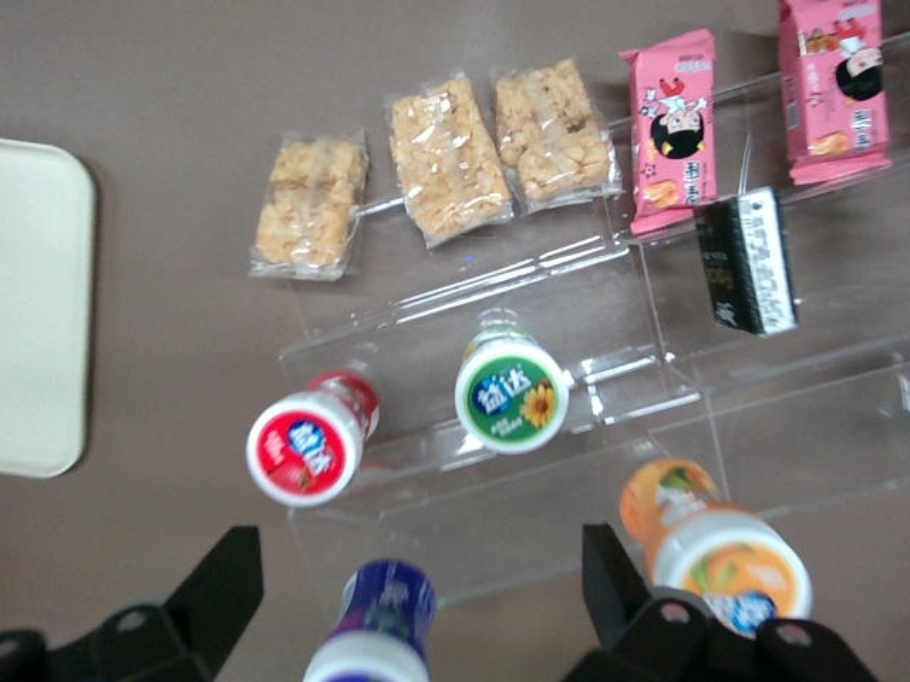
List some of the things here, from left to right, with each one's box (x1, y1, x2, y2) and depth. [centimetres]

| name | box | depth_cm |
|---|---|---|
| white plastic tray | [0, 139, 94, 477] | 42.8 |
| red and white bottle | [246, 371, 380, 507] | 27.3 |
| clear plastic tray | [282, 36, 910, 618] | 42.9 |
| pink snack packet | [620, 30, 717, 234] | 34.0 |
| orange and white bottle | [620, 459, 812, 637] | 21.2 |
| black box | [695, 188, 798, 335] | 27.8 |
| pink snack packet | [779, 0, 890, 185] | 33.7 |

